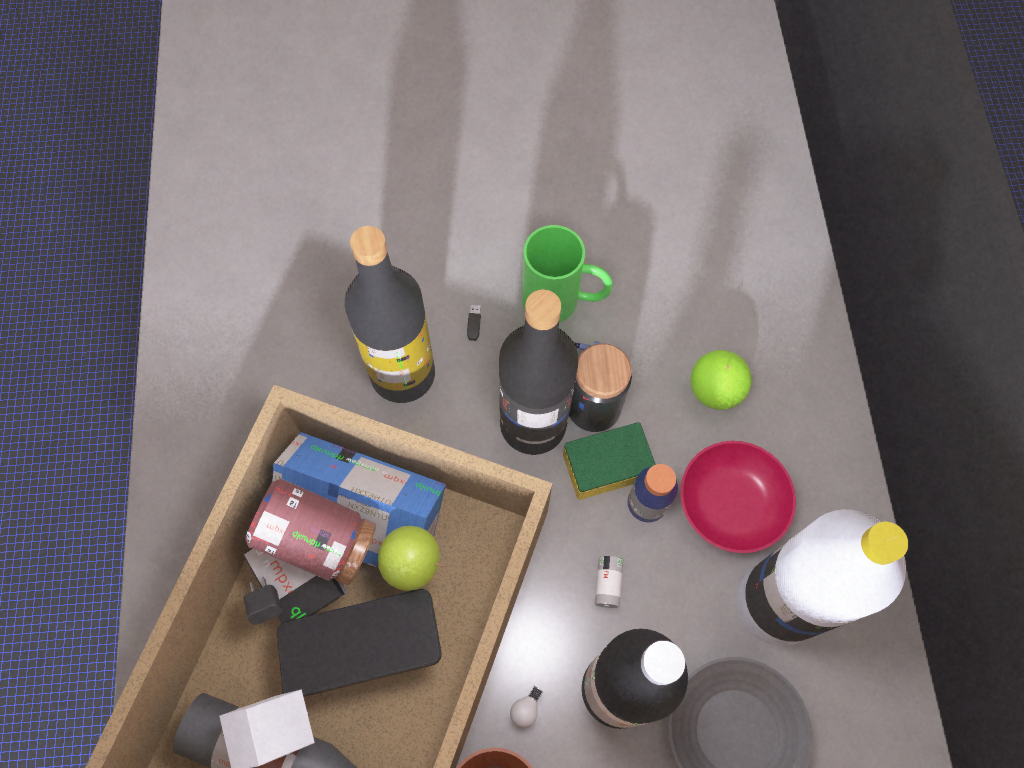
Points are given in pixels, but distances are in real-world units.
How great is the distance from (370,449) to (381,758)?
1.019ft

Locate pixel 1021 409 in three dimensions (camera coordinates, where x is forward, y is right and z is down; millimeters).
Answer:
(956, 513, 26)

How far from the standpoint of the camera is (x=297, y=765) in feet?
2.91

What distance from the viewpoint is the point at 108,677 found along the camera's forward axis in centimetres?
163.0

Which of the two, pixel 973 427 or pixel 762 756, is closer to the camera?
pixel 762 756

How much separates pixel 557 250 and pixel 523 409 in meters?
0.24

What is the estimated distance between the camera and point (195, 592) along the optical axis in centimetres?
90.9

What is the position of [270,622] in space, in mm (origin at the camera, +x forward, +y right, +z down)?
(993, -252, 249)

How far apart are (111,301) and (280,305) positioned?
0.93 metres

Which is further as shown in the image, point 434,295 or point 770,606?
point 434,295

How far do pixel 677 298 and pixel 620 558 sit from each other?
0.33 metres

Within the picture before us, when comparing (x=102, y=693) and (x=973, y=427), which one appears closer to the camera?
(x=973, y=427)

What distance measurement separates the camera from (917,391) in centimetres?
118.0

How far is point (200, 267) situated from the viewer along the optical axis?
1.15 m

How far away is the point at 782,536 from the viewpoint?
100.4 cm

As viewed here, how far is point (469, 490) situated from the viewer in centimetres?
101.7

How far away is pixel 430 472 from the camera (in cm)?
100.7
